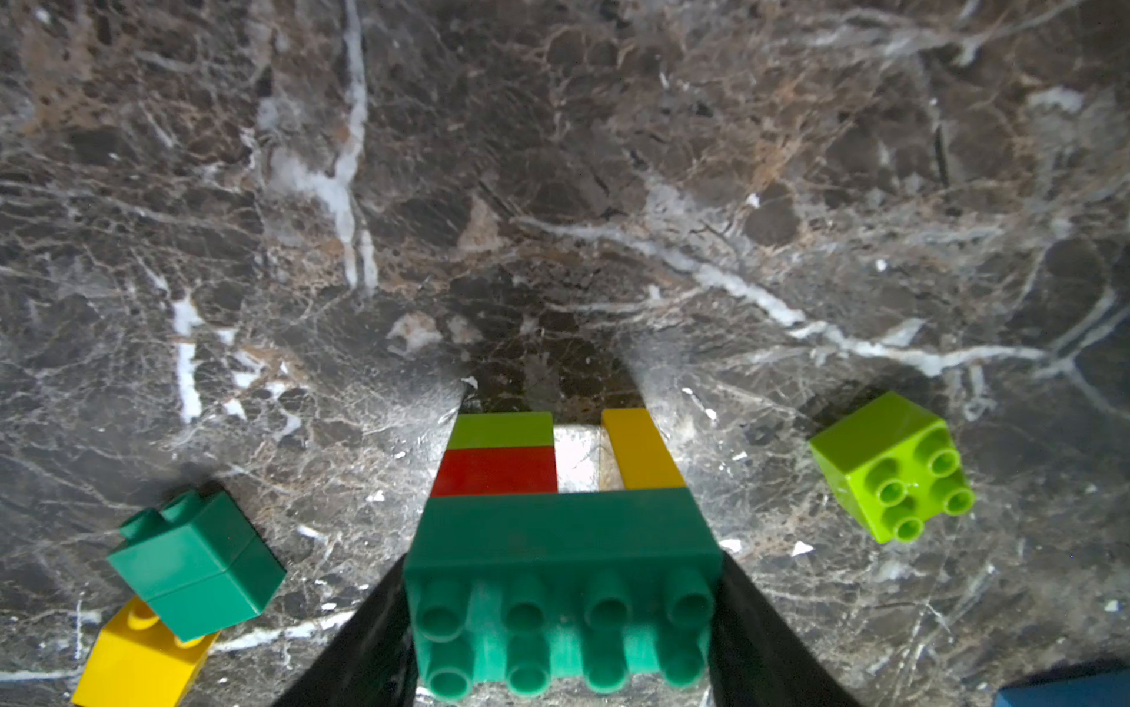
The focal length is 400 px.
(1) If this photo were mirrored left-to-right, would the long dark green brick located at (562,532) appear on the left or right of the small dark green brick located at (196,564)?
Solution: Left
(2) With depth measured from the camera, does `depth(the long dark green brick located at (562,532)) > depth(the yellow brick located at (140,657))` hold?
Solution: No
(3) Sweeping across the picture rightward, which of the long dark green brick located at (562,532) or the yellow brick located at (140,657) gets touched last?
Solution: The long dark green brick
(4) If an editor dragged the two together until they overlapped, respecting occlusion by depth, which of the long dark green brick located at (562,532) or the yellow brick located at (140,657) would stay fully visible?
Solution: The long dark green brick
